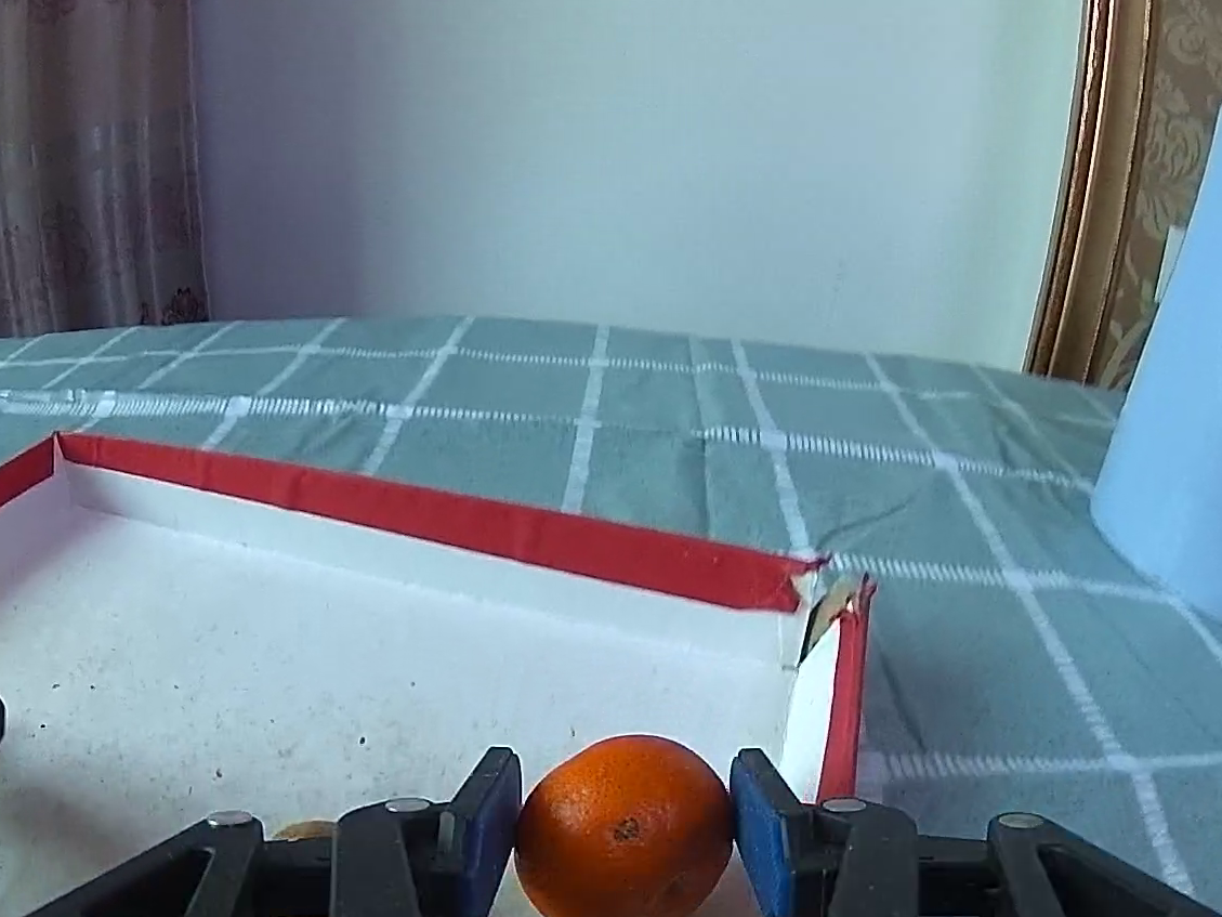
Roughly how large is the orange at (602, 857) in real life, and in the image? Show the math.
Physical size ~ 3.8 cm
Opposite edges: (538, 911), (710, 767)
Size in pixels = sqrt((710 - 538)**2 + (911 - 767)**2) = 224 px
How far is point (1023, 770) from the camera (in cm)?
21.2
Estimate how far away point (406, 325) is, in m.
0.515
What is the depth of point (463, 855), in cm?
9.5
